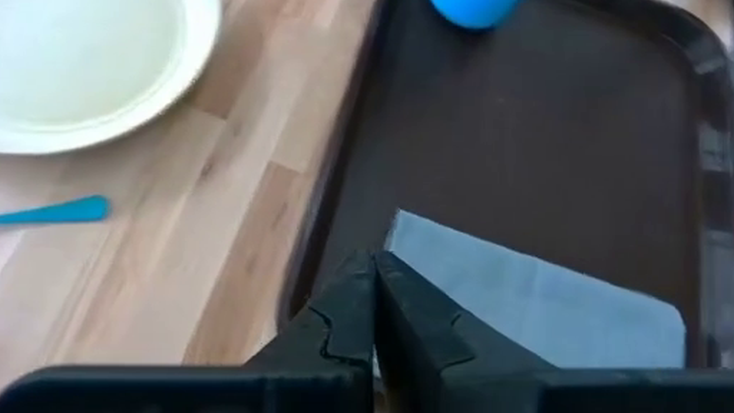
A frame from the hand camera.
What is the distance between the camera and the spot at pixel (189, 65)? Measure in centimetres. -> ~35.4 centimetres
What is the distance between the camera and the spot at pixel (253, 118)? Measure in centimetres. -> ~37.0 centimetres
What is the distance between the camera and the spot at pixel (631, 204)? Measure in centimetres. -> ~42.0 centimetres
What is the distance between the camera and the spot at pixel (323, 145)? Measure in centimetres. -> ~37.6 centimetres
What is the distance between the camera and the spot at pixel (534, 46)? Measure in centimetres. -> ~45.5 centimetres
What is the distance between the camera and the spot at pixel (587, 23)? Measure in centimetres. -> ~48.0 centimetres
